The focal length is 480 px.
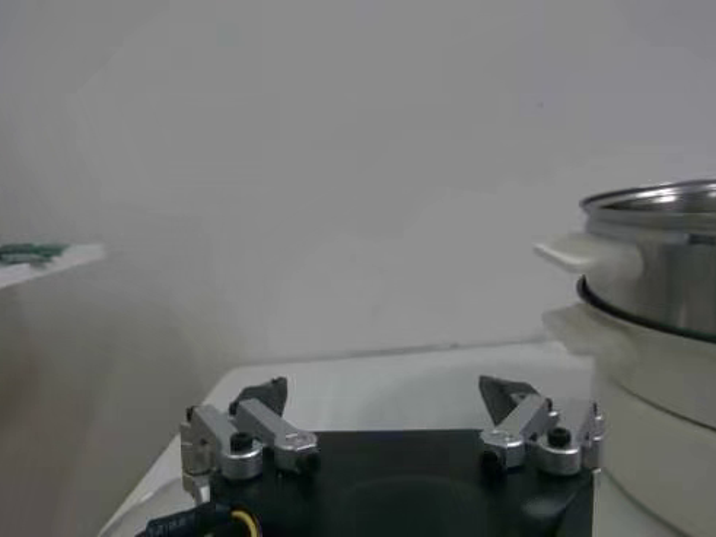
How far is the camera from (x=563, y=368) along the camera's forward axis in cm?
59.6

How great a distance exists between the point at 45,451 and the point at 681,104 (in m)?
1.089

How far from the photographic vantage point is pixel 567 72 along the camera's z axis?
0.614 m

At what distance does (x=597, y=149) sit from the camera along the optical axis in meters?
0.633

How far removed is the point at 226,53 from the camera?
0.636 meters

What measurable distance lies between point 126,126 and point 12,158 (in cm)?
18.1

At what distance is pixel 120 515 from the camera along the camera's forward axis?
0.407m

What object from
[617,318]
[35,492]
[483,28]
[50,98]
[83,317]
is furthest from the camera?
[35,492]

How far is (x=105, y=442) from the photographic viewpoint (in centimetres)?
78.1

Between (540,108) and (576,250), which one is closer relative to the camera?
(576,250)

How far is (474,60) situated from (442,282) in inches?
11.72

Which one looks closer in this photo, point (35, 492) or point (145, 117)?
point (145, 117)

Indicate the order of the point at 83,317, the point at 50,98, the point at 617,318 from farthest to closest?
the point at 83,317 → the point at 50,98 → the point at 617,318

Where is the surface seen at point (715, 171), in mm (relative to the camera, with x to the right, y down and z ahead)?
(475, -129, 629)

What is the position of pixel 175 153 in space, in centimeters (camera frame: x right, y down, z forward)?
(-25.5, -16.0, 67.0)

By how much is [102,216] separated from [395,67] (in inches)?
18.36

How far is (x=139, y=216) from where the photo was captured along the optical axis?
2.276ft

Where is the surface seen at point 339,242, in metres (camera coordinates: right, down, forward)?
(-0.027, -0.036, 0.684)

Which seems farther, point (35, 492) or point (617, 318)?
point (35, 492)

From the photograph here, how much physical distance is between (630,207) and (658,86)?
28.0 centimetres

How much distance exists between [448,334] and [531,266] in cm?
15.3

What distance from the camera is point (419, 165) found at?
0.653m

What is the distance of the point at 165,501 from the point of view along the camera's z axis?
1.356ft
